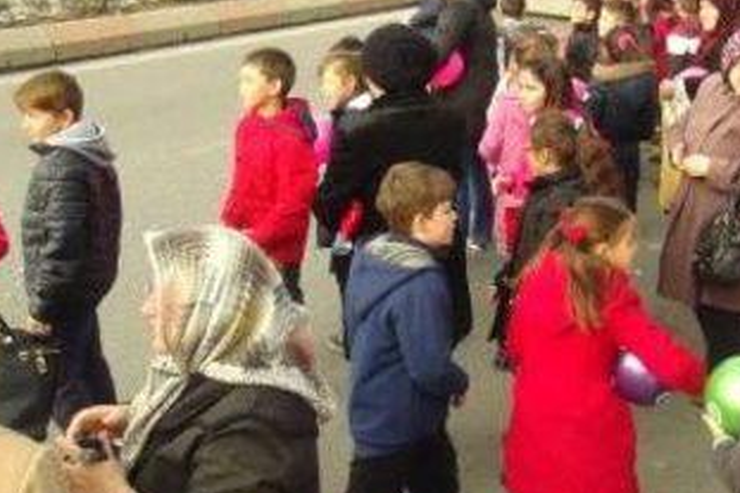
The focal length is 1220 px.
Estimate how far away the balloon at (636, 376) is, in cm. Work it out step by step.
Edge pixels: (618, 356), (659, 401)
True size ≈ 17.4 cm
Apparent size = sqrt((659 - 618)^2 + (401 - 356)^2) = 61 px
Distance = focal length * true size / apparent size = 1220 * 17.4 / 61 = 348.0 cm
